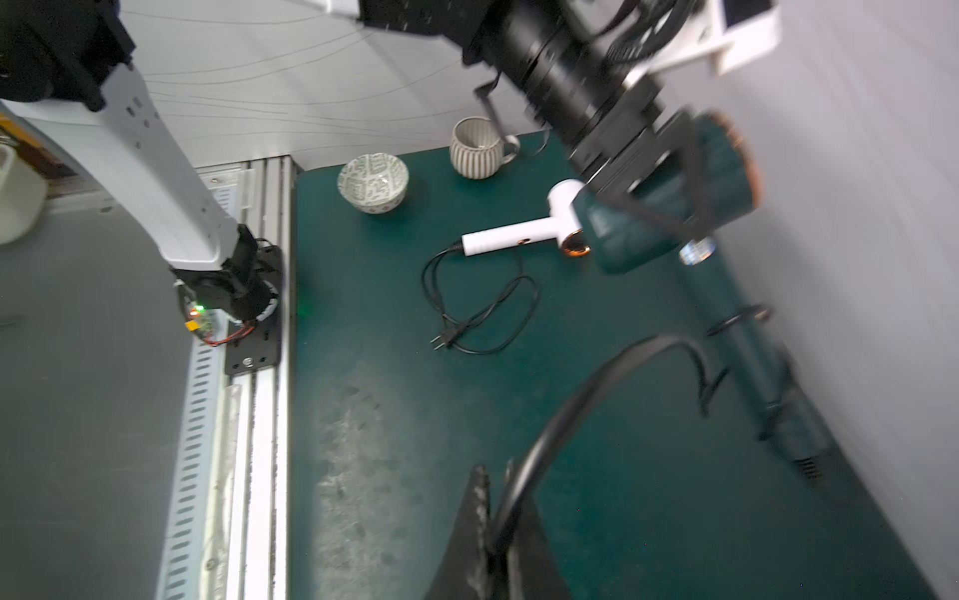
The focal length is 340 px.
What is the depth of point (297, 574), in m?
0.381
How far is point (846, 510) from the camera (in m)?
0.443
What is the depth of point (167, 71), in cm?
52.6
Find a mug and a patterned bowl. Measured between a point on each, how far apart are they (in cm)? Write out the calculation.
Mug: pixel (477, 146), depth ~ 67.1 cm
Patterned bowl: pixel (374, 176), depth ~ 63.3 cm
Difference across the image ~ 20.4 cm
Depth difference = 67.1 - 63.3 = 3.8 cm
Distance = sqrt(difference across the image**2 + depth difference**2) = sqrt(20.4**2 + 3.8**2) = 20.8 cm
